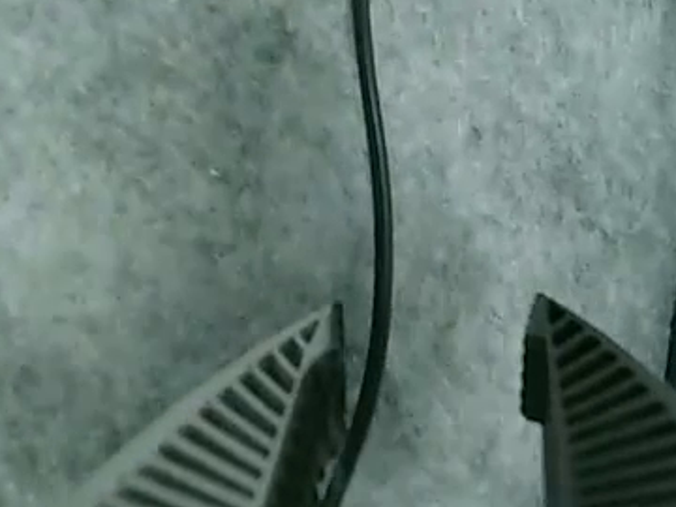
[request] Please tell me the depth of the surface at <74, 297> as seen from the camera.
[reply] about 15.0 cm
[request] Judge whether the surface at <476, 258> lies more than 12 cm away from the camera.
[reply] yes
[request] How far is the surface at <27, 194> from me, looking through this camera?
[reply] about 14.6 cm
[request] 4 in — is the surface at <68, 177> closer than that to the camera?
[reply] no
